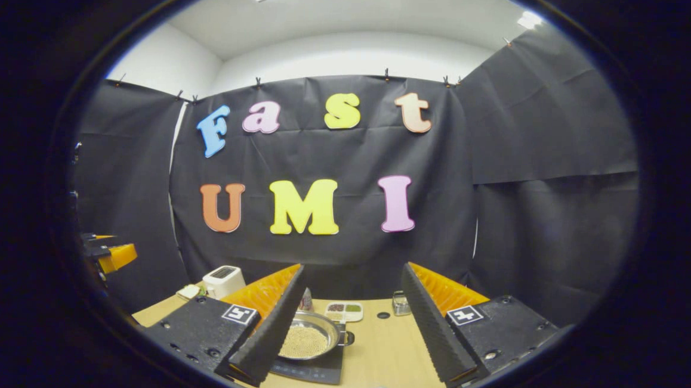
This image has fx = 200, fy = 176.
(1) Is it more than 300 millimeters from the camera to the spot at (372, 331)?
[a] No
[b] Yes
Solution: b
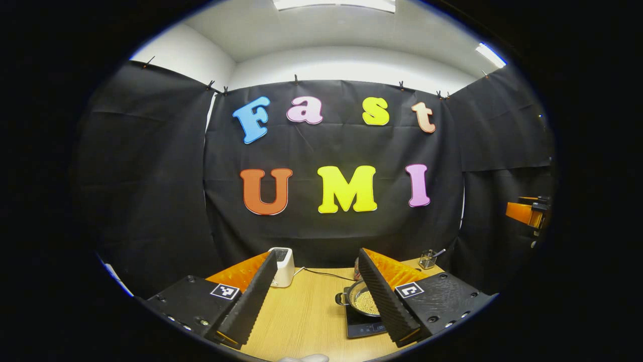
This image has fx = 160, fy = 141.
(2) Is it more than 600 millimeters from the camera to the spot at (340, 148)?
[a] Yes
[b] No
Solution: a
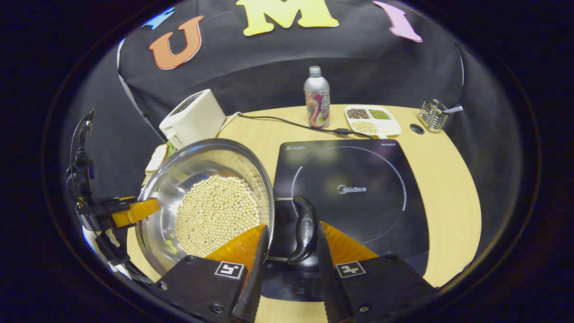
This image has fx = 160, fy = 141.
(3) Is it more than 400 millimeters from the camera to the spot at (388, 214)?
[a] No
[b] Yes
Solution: a
